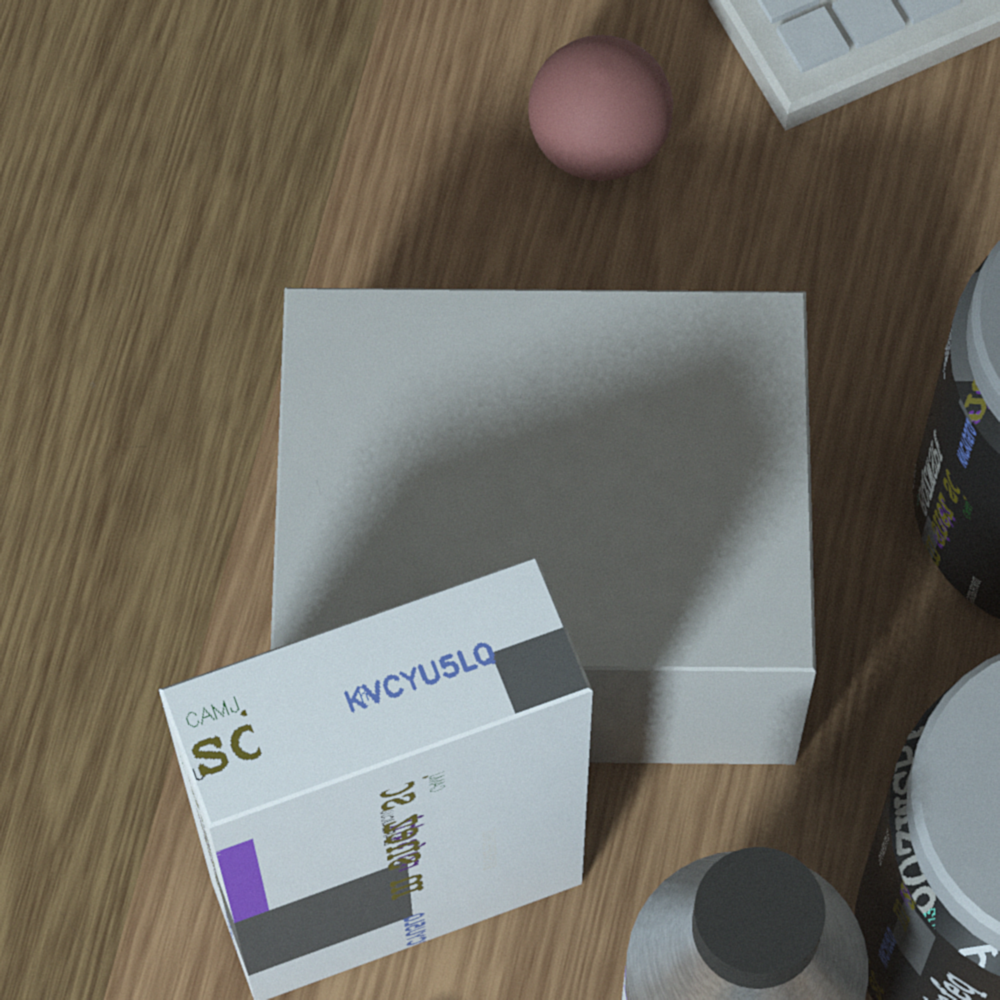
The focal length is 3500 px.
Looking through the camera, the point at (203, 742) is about 81 cm away.
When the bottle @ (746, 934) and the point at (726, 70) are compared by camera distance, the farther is the point at (726, 70).
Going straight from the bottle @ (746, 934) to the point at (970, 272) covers 30 cm.
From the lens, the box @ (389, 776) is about 82 cm away.
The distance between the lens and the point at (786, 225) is 104 cm.
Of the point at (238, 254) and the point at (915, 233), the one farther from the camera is the point at (238, 254).
